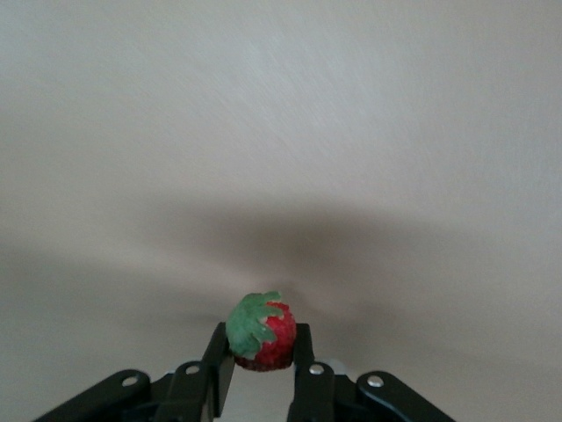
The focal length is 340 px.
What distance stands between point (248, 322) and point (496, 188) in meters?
0.14

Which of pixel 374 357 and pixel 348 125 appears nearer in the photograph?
pixel 348 125

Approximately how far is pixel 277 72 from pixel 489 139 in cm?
11.3

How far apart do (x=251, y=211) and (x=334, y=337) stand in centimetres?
8.6

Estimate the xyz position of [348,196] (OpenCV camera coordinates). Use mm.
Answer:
(34, -10, 181)

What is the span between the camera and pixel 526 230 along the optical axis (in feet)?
0.58

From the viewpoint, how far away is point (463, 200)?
17.8 cm

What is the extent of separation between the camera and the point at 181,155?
7.20 inches

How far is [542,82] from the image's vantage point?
0.544 ft

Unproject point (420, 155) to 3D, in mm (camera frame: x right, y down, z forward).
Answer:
(70, -31, 175)

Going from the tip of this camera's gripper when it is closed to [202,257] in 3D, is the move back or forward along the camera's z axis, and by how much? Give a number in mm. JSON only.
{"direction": "forward", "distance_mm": 28}

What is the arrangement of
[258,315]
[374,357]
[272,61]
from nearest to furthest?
[258,315]
[272,61]
[374,357]

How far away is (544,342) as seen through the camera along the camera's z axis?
0.19 m

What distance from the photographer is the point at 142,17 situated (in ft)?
0.56

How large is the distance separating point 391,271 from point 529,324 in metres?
0.08

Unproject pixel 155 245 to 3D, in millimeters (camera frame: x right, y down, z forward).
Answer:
(-73, 18, 193)

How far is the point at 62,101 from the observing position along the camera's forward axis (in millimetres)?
182

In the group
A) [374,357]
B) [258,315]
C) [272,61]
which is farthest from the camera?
[374,357]

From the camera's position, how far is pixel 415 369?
0.20 meters

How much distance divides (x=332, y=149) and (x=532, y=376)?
0.564 feet

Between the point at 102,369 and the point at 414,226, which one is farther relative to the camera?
the point at 102,369

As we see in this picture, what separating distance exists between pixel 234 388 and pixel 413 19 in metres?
0.22

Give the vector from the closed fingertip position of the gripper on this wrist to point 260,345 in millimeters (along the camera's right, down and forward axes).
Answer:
(1, -10, -28)

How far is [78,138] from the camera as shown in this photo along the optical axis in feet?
0.61

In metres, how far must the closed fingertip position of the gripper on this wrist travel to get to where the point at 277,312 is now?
0.03

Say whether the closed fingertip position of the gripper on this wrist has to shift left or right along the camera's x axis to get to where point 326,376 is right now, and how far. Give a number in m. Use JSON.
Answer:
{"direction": "right", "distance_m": 0.025}
